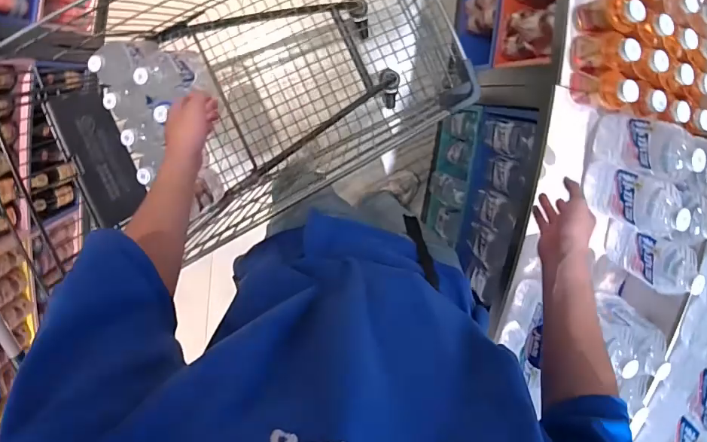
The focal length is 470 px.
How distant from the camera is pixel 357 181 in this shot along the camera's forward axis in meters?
1.486

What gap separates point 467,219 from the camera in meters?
1.090

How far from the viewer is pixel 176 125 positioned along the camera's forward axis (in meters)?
0.549

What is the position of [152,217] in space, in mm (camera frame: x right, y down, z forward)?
(-212, -4, 459)

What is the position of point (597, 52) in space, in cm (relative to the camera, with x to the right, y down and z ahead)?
(36.3, -23.8, 57.5)

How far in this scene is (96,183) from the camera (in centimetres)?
73.4

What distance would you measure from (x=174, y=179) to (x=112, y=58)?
0.454 metres

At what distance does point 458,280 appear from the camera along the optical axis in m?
0.622

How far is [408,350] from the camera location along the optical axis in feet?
1.237

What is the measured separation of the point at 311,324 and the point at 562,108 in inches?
21.86

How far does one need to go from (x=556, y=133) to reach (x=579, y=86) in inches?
3.39

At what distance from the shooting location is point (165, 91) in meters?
0.794

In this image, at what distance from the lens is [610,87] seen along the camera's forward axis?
0.629m

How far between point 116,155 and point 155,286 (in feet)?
1.666

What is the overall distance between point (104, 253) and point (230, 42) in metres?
0.722

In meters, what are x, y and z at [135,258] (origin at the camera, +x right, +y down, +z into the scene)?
(-0.185, 0.033, 0.364)

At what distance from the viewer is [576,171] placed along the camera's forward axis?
27.84 inches
